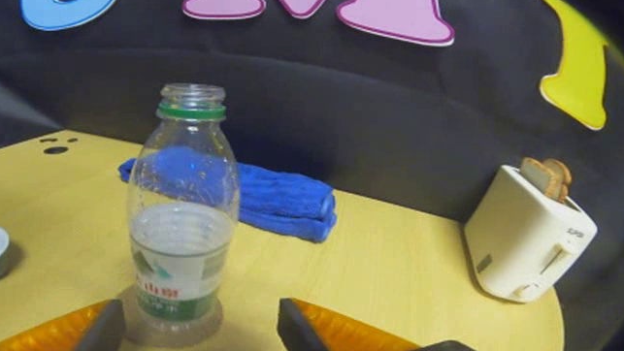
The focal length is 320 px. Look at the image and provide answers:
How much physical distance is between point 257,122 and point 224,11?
0.224 m

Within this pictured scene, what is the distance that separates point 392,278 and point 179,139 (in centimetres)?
32.7

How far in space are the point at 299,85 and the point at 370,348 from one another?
46.3 cm

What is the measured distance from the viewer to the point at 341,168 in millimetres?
568

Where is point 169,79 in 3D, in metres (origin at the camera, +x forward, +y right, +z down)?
(0.517, -0.240, -0.208)

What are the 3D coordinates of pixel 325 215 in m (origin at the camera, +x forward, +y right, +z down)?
(0.427, 0.019, 0.059)

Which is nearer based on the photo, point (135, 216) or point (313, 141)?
point (135, 216)

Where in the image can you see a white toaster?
(528, 232)

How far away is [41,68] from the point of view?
1.642 ft

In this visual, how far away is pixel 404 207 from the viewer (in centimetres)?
58.8

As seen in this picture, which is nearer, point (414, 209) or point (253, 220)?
point (253, 220)

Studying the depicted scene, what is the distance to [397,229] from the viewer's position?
1.656 feet

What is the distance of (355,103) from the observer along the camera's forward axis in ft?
1.642

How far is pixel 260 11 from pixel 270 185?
310 mm

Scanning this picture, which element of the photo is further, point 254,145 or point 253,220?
point 254,145

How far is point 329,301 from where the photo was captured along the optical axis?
12.18 inches

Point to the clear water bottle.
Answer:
[180, 226]

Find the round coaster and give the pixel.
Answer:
[136,332]

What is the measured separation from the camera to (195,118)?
15.5 cm

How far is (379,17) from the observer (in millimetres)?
420
